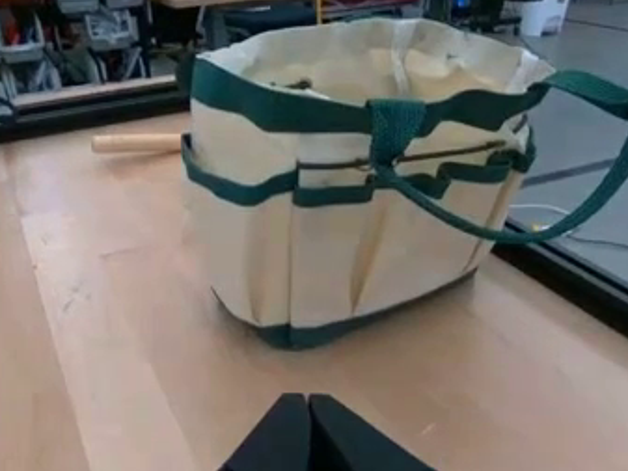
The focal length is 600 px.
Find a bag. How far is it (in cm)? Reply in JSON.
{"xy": [358, 144], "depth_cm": 25.8}
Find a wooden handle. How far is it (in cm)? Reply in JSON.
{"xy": [110, 142], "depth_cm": 60.5}
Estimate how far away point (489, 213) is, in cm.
32.7
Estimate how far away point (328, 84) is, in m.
0.361
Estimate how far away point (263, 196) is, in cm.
27.5
